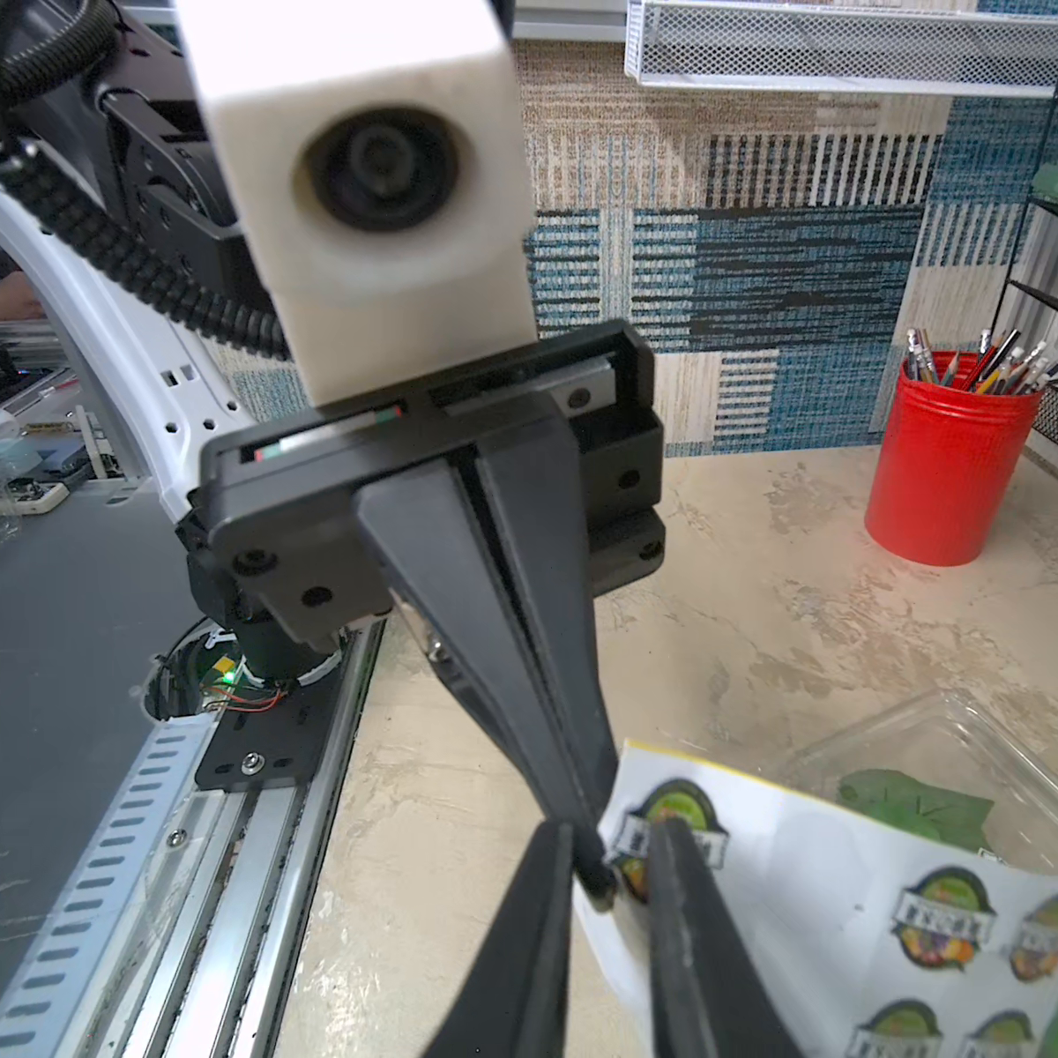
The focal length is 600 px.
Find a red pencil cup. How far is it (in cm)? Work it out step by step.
Position in the image: (953, 443)
Edge pixels: (908, 558), (968, 392)
Size in the image = √((968 - 908)² + (558 - 392)²) = 177 px
Physical size ≈ 14.9 cm
Distance = focal length × physical size / size in the image = 600 × 14.9 / 177 = 50.5 cm
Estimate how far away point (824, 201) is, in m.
0.630
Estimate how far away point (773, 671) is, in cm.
45.1
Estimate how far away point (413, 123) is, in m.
0.077
